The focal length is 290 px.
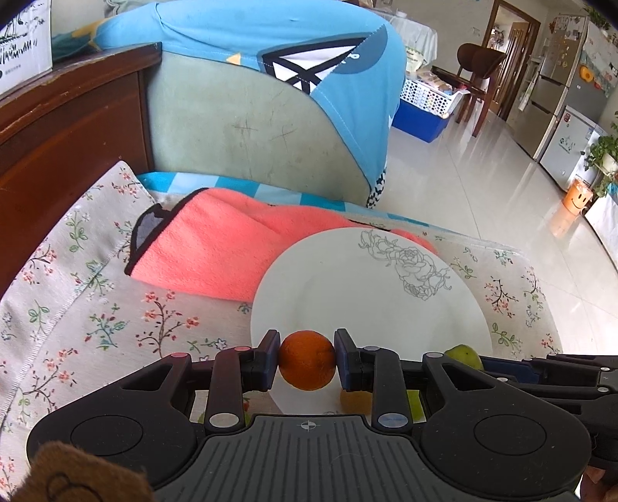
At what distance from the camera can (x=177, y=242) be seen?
219mm

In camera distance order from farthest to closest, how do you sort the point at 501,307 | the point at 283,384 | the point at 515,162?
the point at 515,162 → the point at 501,307 → the point at 283,384

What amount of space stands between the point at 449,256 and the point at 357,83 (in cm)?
22.2

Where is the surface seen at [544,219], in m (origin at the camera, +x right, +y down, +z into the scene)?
(1.383, -0.278, 1.266)

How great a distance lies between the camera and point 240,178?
37.0 cm

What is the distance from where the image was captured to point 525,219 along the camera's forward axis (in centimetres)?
118.3

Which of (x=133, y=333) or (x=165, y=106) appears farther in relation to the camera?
(x=165, y=106)

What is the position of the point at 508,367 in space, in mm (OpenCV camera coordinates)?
(137, 69, 155)

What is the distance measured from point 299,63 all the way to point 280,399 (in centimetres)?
30.6

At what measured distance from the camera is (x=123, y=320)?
19.7 centimetres

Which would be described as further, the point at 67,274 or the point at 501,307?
the point at 501,307

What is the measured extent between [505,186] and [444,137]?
562mm

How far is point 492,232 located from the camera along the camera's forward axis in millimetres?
997

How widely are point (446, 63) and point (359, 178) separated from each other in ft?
12.262

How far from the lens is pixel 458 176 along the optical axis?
128.3 centimetres

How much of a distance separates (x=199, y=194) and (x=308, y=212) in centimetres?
10.8

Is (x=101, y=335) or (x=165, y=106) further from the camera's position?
(x=165, y=106)

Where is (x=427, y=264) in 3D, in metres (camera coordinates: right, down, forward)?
(0.116, -0.003, 0.266)

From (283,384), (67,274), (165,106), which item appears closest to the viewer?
(283,384)

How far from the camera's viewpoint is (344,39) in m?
0.223

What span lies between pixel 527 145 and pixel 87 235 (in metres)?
3.471

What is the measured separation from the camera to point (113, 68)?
19.2 cm

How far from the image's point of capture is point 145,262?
0.203 metres
